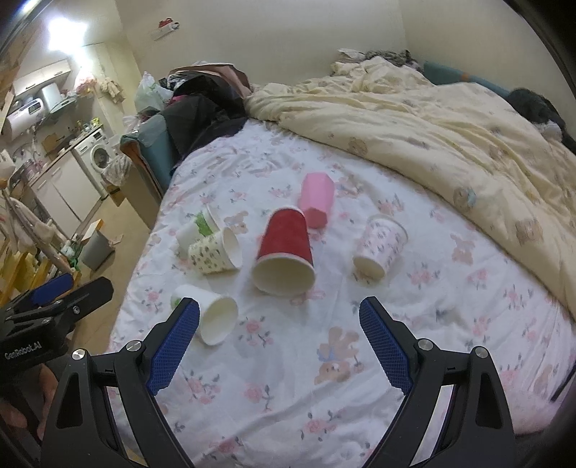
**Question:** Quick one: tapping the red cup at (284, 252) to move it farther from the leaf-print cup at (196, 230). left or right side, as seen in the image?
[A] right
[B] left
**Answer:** [B]

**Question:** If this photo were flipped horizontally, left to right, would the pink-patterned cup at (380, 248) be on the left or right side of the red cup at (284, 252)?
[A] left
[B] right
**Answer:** [A]

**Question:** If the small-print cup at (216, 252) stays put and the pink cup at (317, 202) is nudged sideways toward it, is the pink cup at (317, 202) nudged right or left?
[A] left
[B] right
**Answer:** [A]

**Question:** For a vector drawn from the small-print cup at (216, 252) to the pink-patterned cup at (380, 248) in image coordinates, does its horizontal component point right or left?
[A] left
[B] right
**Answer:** [B]

